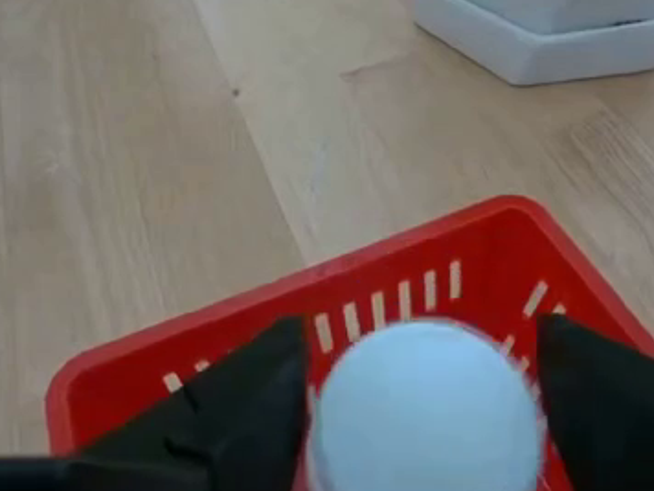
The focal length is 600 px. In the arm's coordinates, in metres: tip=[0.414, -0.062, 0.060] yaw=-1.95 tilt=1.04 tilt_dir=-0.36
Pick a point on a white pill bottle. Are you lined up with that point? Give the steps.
White pill bottle: pixel (427, 434)
Going straight down, the gripper lands at: (411, 458)
Error right in the image ≈ 0.000 m
Error up in the image ≈ -0.022 m, after correcting for the viewing angle (in raw pixels, the point is above the landing spot)
Image right, in the arm's axes = (cos(yaw), sin(yaw)) = (cos(-1.95), sin(-1.95)) = (-0.370, -0.929)
Image up, in the arm's axes = (-sin(yaw), cos(yaw)) = (0.929, -0.370)
Move = error right × image right + error up × image up = 0.000 × (-0.370, -0.929) + (-0.022) × (0.929, -0.370) = (-0.020, 0.008) m
New position = tip + move = (0.414, -0.062) + (-0.020, 0.008) = (0.394, -0.054) m
Distance to move = √((-0.020)² + 0.008²) = 0.022 m
Lined up (within 0.02 m)? 0.022 ≥ 0.02, so no
